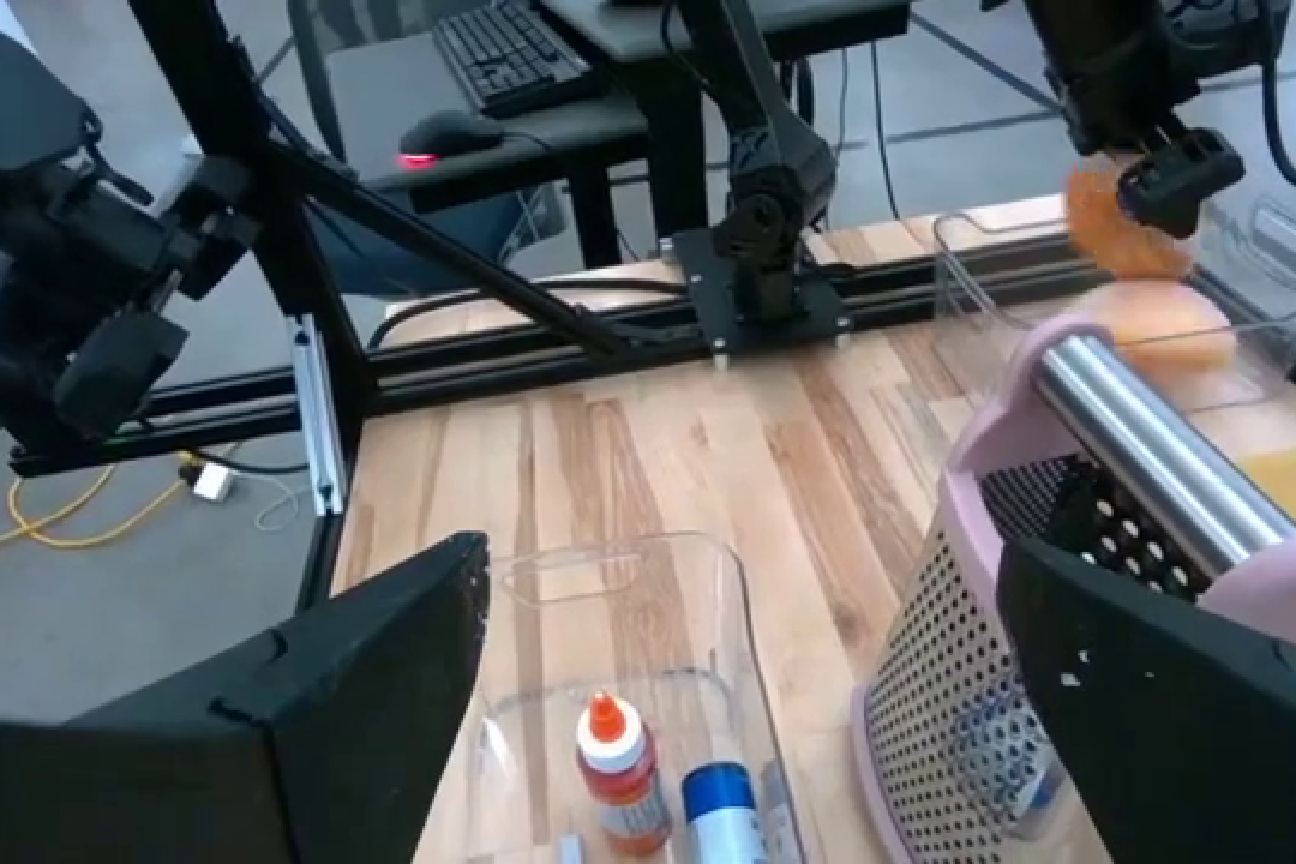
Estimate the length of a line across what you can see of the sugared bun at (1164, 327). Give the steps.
Physical size ≈ 9.4 cm
Endpoints: (1118, 281), (1208, 371)
Size in the image = √((1208 − 1118)² + (371 − 281)²) = 127 px
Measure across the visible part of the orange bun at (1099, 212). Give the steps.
Physical size ≈ 9.4 cm
Endpoints: (1070, 175), (1153, 278)
Size in the image = √((1153 − 1070)² + (278 − 175)²) = 132 px
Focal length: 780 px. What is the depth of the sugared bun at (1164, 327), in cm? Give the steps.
Distance = focal length × physical size / size in the image = 780 × 9.4 / 127 = 57.7 cm
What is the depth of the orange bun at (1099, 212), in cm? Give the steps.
Distance = focal length × physical size / size in the image = 780 × 9.4 / 132 = 55.5 cm
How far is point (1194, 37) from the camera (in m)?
0.44
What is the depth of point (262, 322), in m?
2.51
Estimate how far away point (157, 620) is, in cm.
164.2
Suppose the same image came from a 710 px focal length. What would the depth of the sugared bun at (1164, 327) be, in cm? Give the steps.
Distance = focal length × physical size / size in the image = 710 × 9.4 / 127 = 52.6 cm
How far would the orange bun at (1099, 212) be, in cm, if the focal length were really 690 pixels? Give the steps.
Distance = focal length × physical size / size in the image = 690 × 9.4 / 132 = 49.1 cm
